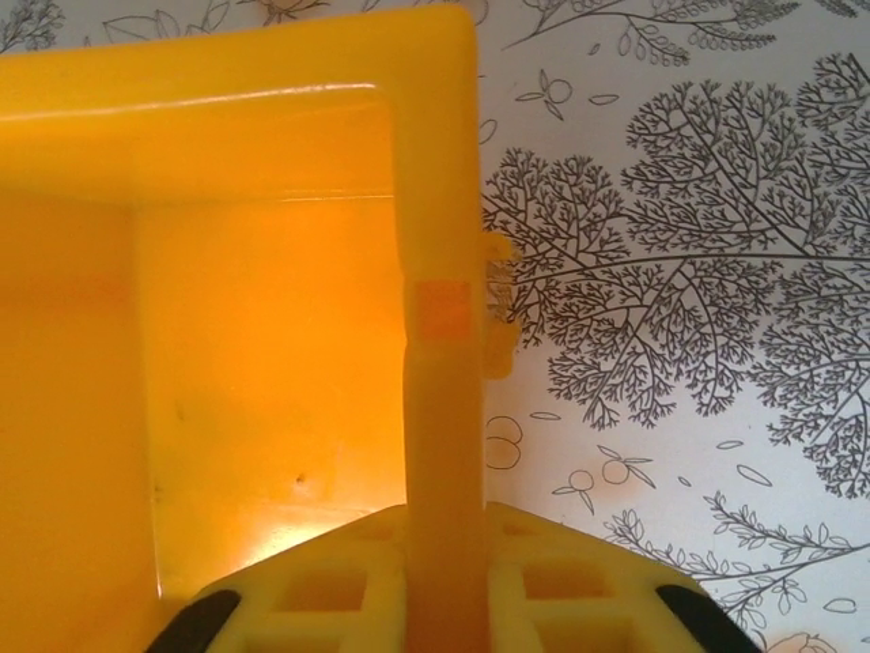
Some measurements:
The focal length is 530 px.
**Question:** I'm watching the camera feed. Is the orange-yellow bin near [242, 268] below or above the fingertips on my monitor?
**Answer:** above

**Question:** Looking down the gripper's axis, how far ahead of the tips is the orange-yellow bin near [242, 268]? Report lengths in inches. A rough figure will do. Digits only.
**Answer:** 3

